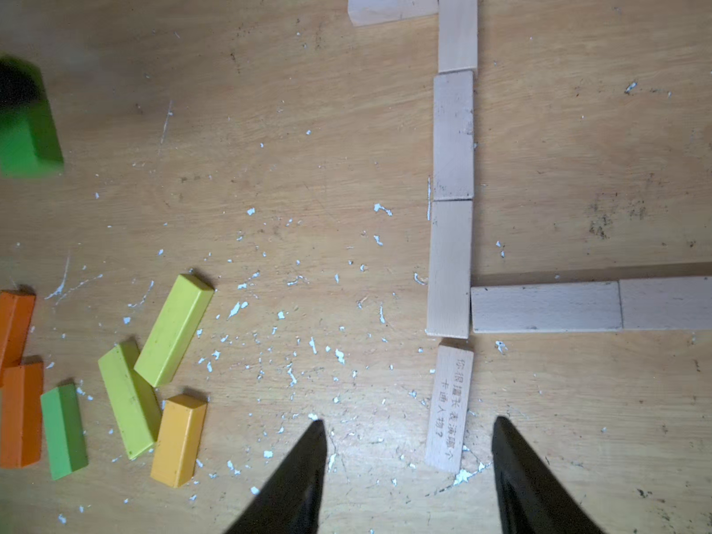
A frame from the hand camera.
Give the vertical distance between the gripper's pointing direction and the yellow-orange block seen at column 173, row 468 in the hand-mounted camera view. down: 6.2 in
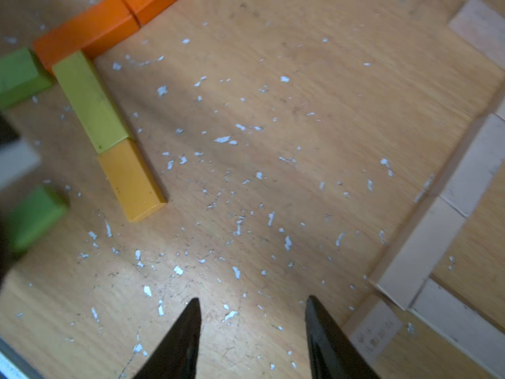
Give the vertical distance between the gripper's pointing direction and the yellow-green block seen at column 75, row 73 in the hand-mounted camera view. up: 3.5 in
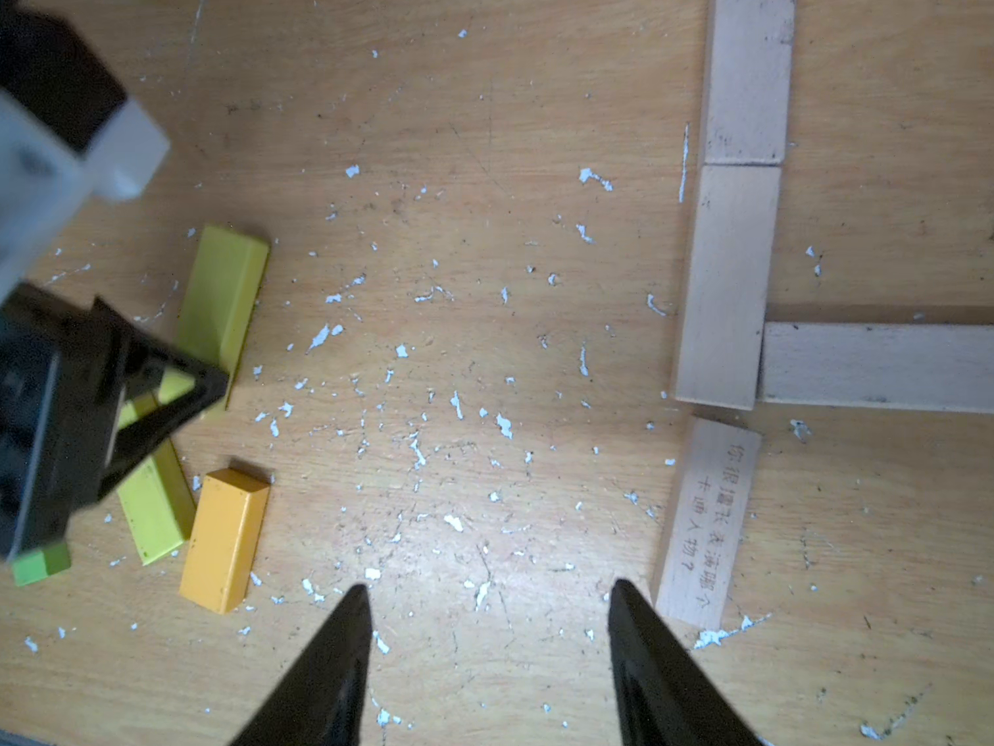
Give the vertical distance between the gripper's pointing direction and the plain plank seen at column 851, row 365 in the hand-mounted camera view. up: 0.5 in
